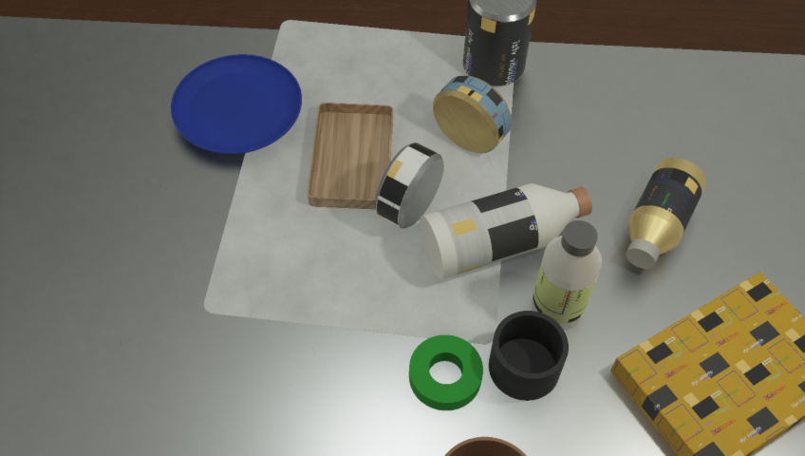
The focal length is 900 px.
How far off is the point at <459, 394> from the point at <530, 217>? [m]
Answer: 0.187 m
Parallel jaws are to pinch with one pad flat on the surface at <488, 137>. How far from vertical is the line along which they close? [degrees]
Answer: 90°
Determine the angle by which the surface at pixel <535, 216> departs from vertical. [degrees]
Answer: 59°
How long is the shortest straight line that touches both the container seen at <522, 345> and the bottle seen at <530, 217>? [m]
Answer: 0.069 m
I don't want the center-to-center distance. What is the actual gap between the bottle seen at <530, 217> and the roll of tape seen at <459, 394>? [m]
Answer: 0.059 m
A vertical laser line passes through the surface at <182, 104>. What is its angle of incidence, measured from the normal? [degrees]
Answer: 28°
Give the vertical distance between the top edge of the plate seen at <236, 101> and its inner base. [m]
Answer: 0.012 m
